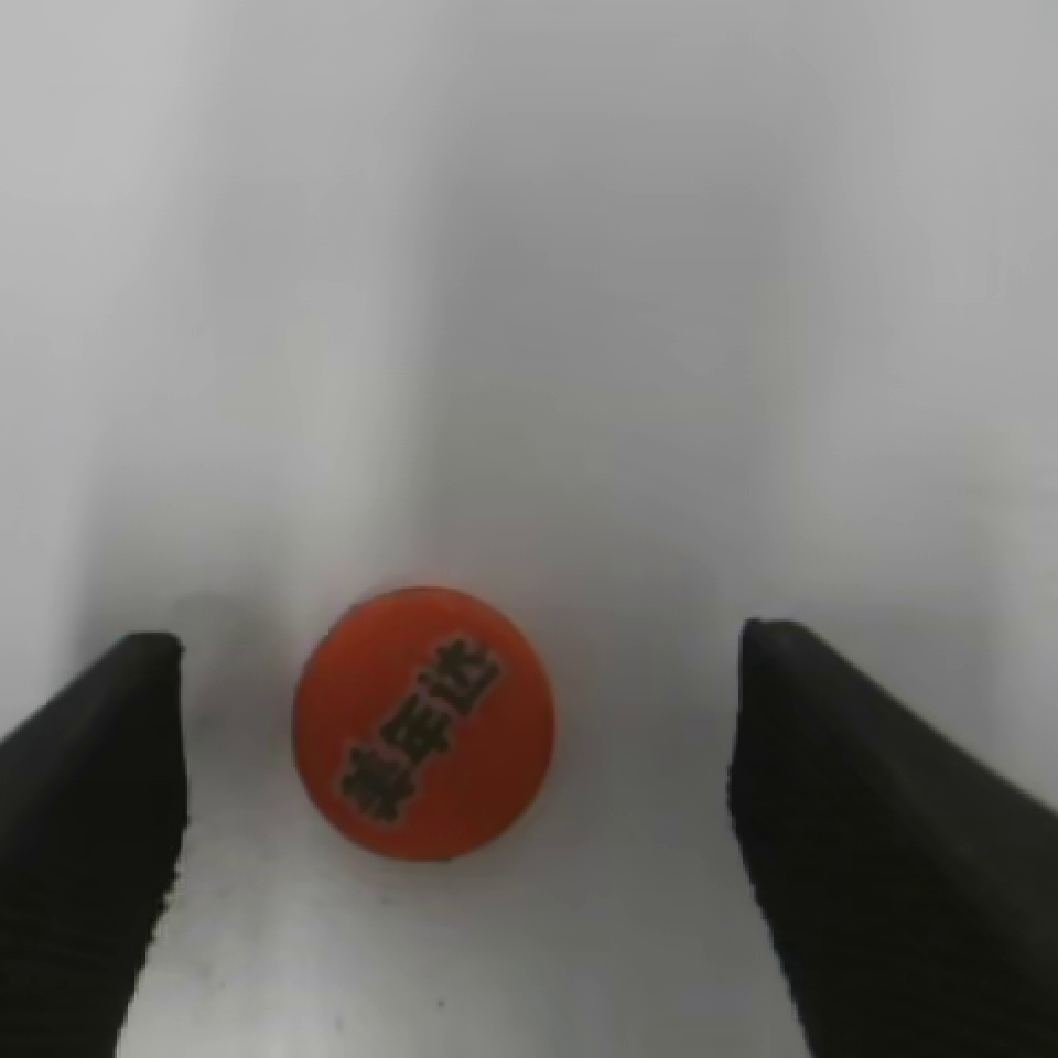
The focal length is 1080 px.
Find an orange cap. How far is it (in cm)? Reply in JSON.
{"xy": [422, 710], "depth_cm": 11.9}
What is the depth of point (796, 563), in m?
0.130
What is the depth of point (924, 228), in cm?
13.1
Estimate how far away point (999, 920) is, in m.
0.068
